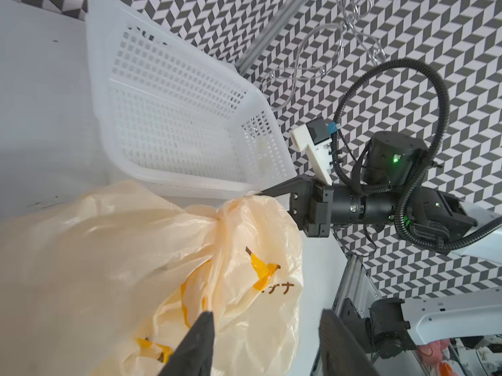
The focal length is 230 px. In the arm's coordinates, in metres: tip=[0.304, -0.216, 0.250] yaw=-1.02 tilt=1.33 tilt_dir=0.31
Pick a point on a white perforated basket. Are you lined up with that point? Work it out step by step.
White perforated basket: at (191, 133)
Going straight down, the gripper lands at: (81, 369)
Gap right in the picture: about 0.040 m
Gap up in the picture: about 0.375 m
Picture right, in the arm's axes = (cos(yaw), sin(yaw)) = (cos(-1.02), sin(-1.02)) = (0.523, -0.852)
Picture up, in the arm's axes = (-sin(yaw), cos(yaw)) = (0.852, 0.523)
Move = gap right * picture right + gap up * picture up = 0.040 * (0.523, -0.852) + 0.375 * (0.852, 0.523) = (0.340, 0.162) m
Goal = tip + move = (0.304, -0.216) + (0.340, 0.162) = (0.644, -0.054) m
Distance to move = sqrt(0.340^2 + 0.162^2) = 0.377 m
Lined up (within 0.02 m)? 0.377 >= 0.02, so no
